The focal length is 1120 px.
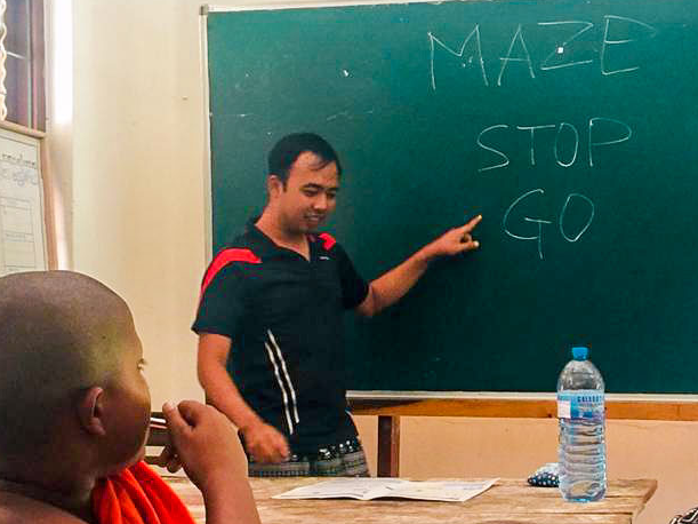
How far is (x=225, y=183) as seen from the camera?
3.77 meters

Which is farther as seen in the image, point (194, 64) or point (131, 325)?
point (194, 64)

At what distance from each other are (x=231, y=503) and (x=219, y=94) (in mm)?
2718

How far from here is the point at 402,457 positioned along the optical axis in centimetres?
396

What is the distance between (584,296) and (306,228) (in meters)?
0.85

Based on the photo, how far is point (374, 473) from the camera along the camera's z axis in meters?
4.08

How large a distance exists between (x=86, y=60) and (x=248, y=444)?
4.90 ft

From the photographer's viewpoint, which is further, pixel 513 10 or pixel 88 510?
pixel 513 10

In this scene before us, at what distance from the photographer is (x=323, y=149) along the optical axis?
133 inches

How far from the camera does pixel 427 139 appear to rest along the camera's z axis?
140 inches

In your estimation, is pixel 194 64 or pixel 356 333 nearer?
pixel 356 333

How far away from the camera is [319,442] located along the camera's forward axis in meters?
3.25

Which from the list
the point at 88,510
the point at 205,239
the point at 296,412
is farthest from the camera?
the point at 205,239

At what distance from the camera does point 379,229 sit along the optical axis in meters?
3.58

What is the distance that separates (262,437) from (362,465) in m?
0.45

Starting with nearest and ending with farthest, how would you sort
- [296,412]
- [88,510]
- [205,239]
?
[88,510] < [296,412] < [205,239]

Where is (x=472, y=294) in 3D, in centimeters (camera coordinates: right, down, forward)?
(38, 10, 344)

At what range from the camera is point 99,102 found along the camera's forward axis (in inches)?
152

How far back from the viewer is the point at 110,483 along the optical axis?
1.24 m

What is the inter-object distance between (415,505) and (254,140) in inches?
64.8

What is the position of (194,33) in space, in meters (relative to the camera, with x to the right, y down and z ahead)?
(-0.55, -0.82, 4.25)

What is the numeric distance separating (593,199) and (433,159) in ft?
1.71

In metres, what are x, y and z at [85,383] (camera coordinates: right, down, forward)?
(-0.26, 0.12, 1.14)
